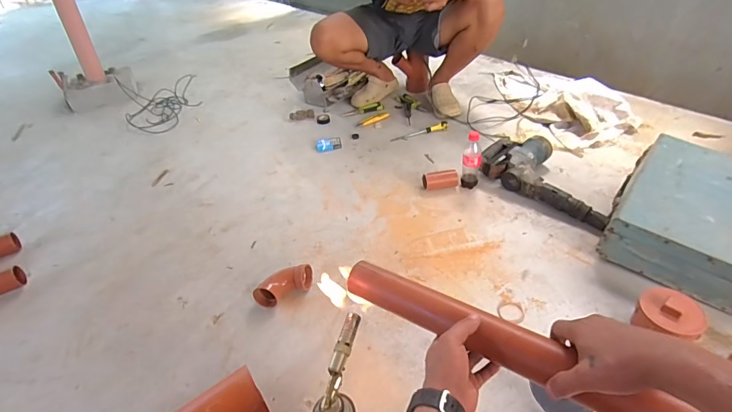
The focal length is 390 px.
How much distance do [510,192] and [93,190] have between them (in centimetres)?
135.7

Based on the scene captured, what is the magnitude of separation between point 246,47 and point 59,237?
1547mm

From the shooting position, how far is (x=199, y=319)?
0.915 m

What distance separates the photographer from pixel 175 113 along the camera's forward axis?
1.702 meters

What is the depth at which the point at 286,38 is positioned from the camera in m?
2.439

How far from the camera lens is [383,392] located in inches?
29.98

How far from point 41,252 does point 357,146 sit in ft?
3.309

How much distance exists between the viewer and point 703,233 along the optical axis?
83.5cm

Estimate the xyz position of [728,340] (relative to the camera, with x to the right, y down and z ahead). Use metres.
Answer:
(0.717, 0.266, 0.776)

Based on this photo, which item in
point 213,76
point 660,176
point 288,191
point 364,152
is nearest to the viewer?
point 660,176

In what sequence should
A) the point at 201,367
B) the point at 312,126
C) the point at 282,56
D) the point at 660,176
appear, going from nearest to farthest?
1. the point at 201,367
2. the point at 660,176
3. the point at 312,126
4. the point at 282,56

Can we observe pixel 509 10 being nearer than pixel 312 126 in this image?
No

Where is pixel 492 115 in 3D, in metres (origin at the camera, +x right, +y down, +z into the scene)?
(0.506, -0.359, 1.563)

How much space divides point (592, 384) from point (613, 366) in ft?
0.095

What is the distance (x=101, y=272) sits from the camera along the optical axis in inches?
40.61

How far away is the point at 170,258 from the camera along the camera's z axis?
1068 mm

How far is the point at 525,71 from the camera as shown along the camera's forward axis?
1.822 metres

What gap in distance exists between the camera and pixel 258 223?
1.160 m

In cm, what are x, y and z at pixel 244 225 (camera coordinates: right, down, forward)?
(-36.0, 5.8, 116.3)

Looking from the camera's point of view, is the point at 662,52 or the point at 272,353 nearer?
the point at 272,353

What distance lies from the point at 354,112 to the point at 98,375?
1.245 meters

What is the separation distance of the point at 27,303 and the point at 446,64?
1.526 metres

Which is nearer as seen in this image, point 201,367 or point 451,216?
point 201,367
